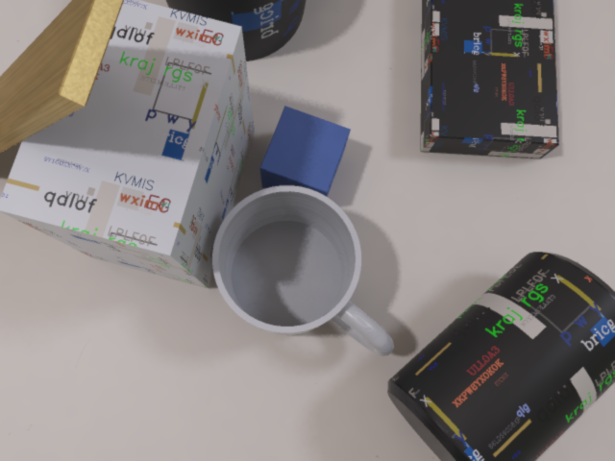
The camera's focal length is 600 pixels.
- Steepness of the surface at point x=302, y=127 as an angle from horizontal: 0 deg
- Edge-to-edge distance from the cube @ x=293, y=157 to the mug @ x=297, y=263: 0.9 cm
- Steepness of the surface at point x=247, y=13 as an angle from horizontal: 88 deg
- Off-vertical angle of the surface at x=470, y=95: 90 deg
